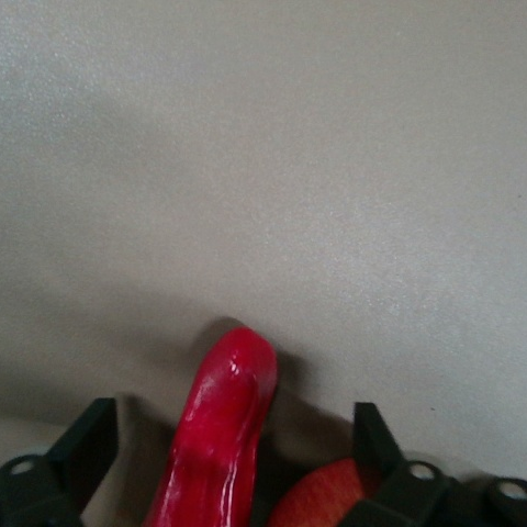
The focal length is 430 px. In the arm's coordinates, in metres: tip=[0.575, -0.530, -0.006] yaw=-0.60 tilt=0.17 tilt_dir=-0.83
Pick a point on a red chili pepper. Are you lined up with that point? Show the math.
Red chili pepper: pixel (206, 485)
Spot straight below the gripper: (235, 429)
Gap right in the image ≈ -0.012 m
Gap up in the image ≈ -0.001 m
Image right, in the arm's axes = (cos(yaw), sin(yaw)) = (cos(-0.60), sin(-0.60)) = (0.825, -0.565)
Image up, in the arm's axes = (-sin(yaw), cos(yaw)) = (0.565, 0.825)
Move = gap right * image right + gap up * image up = -0.012 * (0.825, -0.565) + (-0.001) * (0.565, 0.825) = (-0.010, 0.006) m
New position = tip + move = (0.575, -0.530) + (-0.010, 0.006) = (0.565, -0.524) m
Length of the move = sqrt((-0.010)^2 + 0.006^2) = 0.012 m
Lined up (within 0.02 m)? 0.012 < 0.02, so yes
